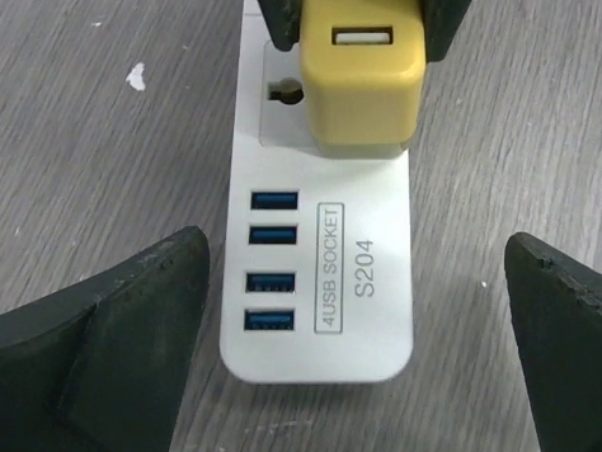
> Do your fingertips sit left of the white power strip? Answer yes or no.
No.
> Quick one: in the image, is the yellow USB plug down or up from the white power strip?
Up.
